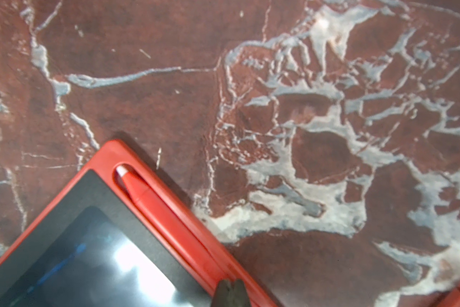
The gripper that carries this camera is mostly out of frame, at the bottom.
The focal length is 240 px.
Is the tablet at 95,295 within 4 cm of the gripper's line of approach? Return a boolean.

False

